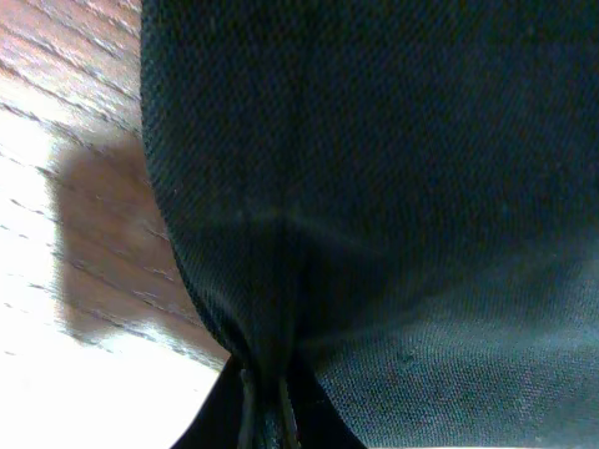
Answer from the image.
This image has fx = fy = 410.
How far into the scene is pixel column 21, row 245, counting from the camera in millimetres? Answer in JSON. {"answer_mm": 72}
How much distance lies between pixel column 554, row 418 and pixel column 557, row 157, point to point in millimetres? Answer in JSON. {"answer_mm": 85}
Distance between pixel column 20, row 116 and pixel column 277, row 165 please
(in millimetres) Answer in JSON. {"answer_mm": 45}
Which of these two is further from the camera: pixel column 594, row 430, pixel column 20, row 116? Answer in JSON. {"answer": "pixel column 594, row 430"}
Which lies at a shorter distance from the camera: pixel column 554, row 418 or pixel column 557, row 157? Answer in JSON. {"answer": "pixel column 557, row 157"}
What's the range from the camera to pixel column 277, row 165 in millimetres? Answer in JSON. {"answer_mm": 72}
What distance is pixel column 578, row 86 from the camera at in millimetres? Answer in JSON. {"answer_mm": 83}
